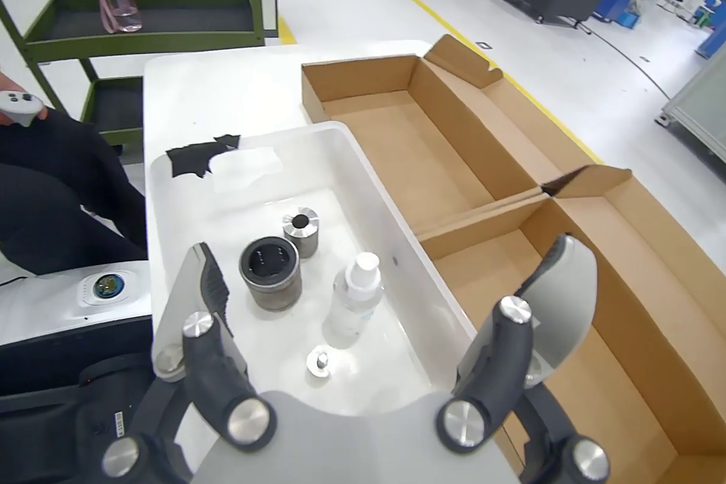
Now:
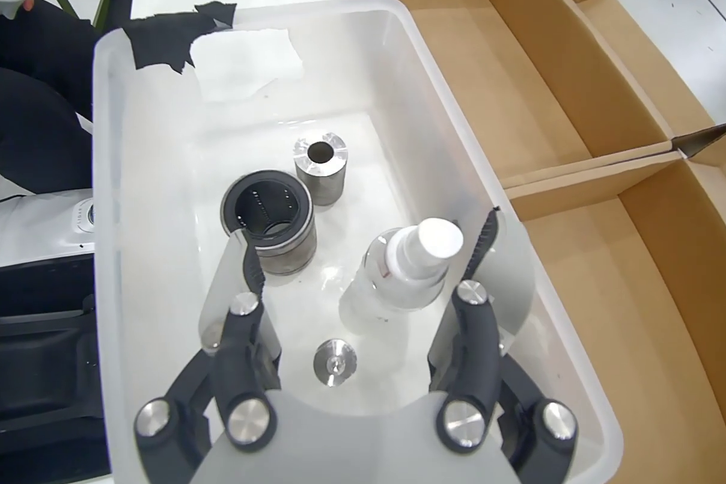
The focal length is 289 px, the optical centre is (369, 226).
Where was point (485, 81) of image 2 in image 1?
[414, 157]
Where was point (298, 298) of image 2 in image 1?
[291, 326]
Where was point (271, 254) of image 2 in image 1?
[269, 291]
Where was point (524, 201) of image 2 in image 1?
[435, 240]
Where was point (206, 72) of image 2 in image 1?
[218, 175]
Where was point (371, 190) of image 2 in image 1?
[338, 243]
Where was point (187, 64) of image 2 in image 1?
[207, 172]
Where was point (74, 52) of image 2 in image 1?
[82, 152]
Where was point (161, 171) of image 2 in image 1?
[185, 245]
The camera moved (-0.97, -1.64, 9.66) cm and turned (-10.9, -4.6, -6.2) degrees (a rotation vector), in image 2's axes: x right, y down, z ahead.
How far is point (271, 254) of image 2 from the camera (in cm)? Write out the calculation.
Match in image 1: (269, 291)
Lens distortion: small
Corrected for the turn = (269, 291) rotated by (10.9, 4.6, 6.2) degrees = (293, 225)
Disparity in y = 225 - 254 = -29 px
Pixels from centre = 225 - 226 = -1 px
Depth = (focal length * move down - pixels from centre * move ahead) / disparity = (289 * (-1.64) - (-1) * 9.66) / (-29) = (-473.96 - (-9.66)) / (-29) = -464.3 / (-29) = 16.0 cm
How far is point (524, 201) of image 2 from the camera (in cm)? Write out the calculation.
Match in image 1: (435, 240)
Lens distortion: small
Corrected for the turn = (435, 240) rotated by (10.9, 4.6, 6.2) degrees = (462, 193)
Disparity in x = 462 - 524 = -62 px
Pixels from centre = 462 - 369 = 93 px
Depth = (focal length * move right - pixels from centre * move ahead) / disparity = (289 * (-0.97) - 93 * 9.66) / (-62) = (-280.33 - 898.38) / (-62) = -1178.71 / (-62) = 19.0 cm
